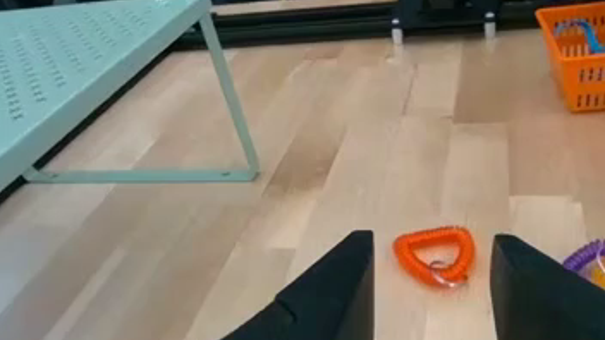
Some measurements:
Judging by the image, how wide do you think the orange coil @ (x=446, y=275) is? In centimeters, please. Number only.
4.8
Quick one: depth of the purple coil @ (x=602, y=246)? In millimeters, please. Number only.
325
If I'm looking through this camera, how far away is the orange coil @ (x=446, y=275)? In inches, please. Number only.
13.3
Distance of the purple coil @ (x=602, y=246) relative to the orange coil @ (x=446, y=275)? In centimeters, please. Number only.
9.3
